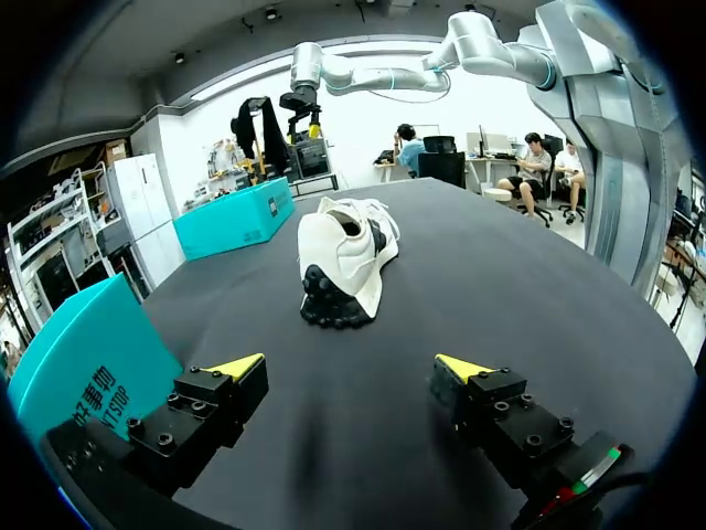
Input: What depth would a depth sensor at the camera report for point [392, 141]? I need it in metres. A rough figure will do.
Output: 2.9 metres
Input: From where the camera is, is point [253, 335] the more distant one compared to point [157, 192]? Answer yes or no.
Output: No
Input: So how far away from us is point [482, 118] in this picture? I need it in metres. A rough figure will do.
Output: 2.6 metres
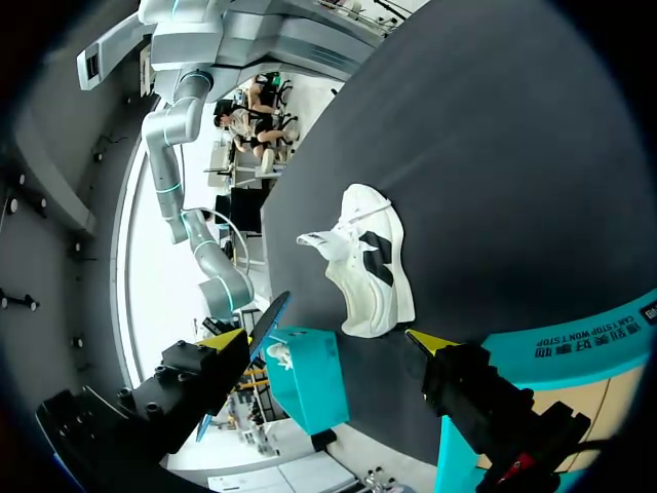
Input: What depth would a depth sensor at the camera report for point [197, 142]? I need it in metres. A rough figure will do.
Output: 3.2 metres
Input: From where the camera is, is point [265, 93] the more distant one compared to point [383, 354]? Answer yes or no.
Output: Yes
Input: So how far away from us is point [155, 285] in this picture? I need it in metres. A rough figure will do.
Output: 2.4 metres
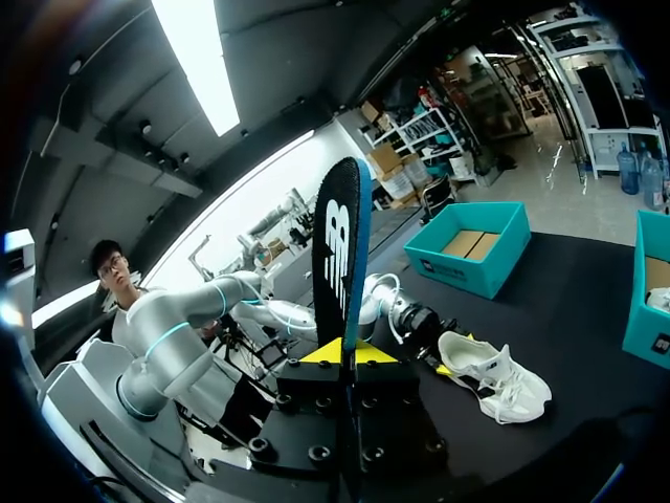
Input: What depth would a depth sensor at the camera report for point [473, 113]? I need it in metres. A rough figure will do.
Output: 2.5 metres
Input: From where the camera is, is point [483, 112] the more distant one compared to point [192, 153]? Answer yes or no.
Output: Yes
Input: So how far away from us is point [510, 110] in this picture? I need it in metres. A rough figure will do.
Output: 3.1 metres
